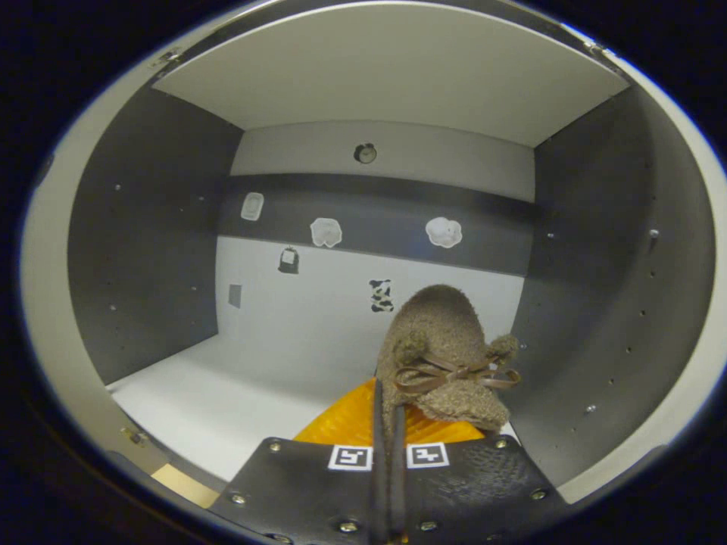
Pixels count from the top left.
If I'm looking through this camera, how far away is pixel (228, 185)?
A: 629 mm B: 339 mm
B: 339 mm
If I'm looking through this camera, how far away is pixel (340, 154)?
A: 517 mm B: 306 mm C: 875 mm D: 181 mm
B: 306 mm
If I'm looking through this camera, how far away is pixel (235, 263)?
A: 355 mm B: 575 mm
A: 355 mm
If I'm looking through this camera, how far away is pixel (357, 275)?
A: 322 mm B: 156 mm
A: 322 mm
If I'm looking through this camera, how far away is pixel (520, 217)?
A: 157 mm B: 271 mm
B: 271 mm
If I'm looking through this camera, how far away is pixel (279, 256)?
A: 526 mm B: 815 mm C: 1264 mm D: 339 mm
D: 339 mm
